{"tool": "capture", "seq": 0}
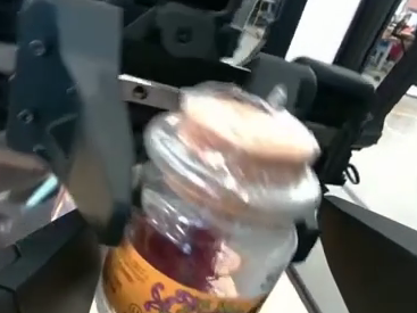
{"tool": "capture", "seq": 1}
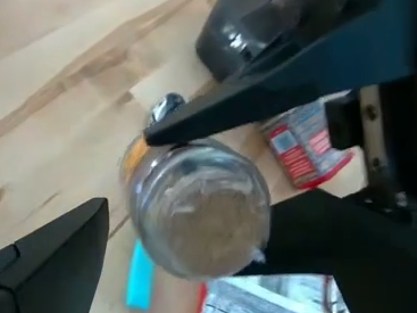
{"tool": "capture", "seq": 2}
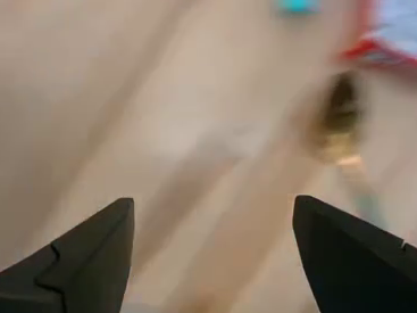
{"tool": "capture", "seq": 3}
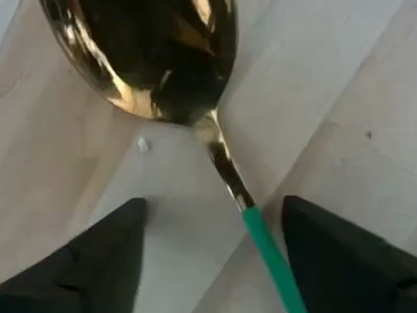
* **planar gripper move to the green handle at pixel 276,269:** Right 18 mm and down 17 mm
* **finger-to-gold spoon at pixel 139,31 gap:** 56 mm
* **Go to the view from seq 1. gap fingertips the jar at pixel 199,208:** 20 mm
